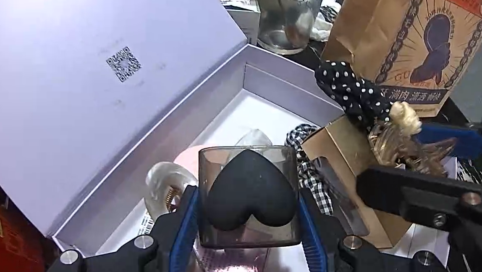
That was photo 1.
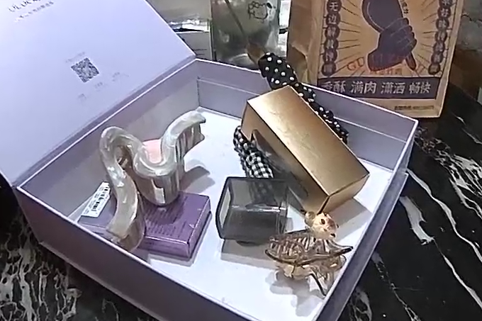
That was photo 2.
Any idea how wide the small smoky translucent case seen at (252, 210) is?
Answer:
It's about 4.8 cm across.
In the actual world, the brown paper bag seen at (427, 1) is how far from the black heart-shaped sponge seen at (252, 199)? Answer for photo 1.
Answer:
~20.2 cm
